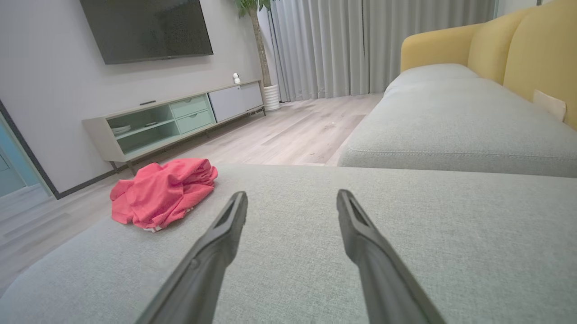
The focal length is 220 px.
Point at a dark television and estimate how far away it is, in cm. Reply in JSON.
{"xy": [145, 29], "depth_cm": 195.9}
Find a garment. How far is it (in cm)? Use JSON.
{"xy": [153, 198], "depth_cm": 36.1}
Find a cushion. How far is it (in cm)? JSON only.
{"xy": [478, 228], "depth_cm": 22.4}
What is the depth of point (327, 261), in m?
0.224
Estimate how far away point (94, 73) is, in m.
1.732
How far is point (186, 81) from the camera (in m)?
2.499
